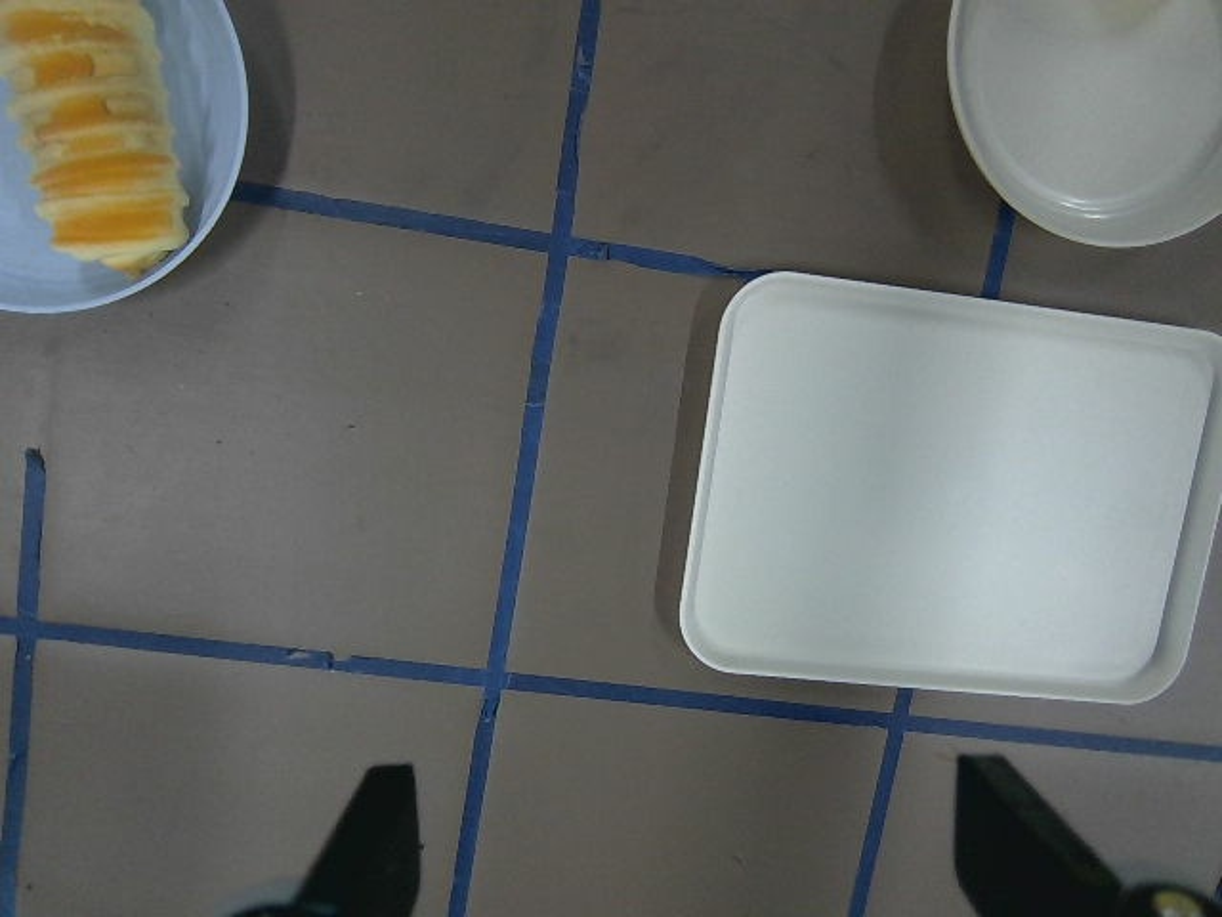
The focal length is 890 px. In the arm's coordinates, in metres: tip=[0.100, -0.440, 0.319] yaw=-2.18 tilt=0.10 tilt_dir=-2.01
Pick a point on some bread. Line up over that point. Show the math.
Bread: pixel (84, 153)
Going straight down, the gripper lands at: (577, 510)
Error right in the image ≈ -0.217 m
Error up in the image ≈ 0.175 m
Image right, in the arm's axes = (cos(yaw), sin(yaw)) = (cos(-2.18), sin(-2.18)) = (-0.572, -0.820)
Image up, in the arm's axes = (-sin(yaw), cos(yaw)) = (0.820, -0.572)
Move = error right · image right + error up · image up = -0.217 · (-0.572, -0.820) + 0.175 · (0.820, -0.572) = (0.268, 0.078) m
New position = tip + move = (0.100, -0.440) + (0.268, 0.078) = (0.368, -0.362) m
Length of the move = √(0.268² + 0.078²) = 0.279 m
Lined up already (within 0.02 m)? 0.279 ≥ 0.02, so no
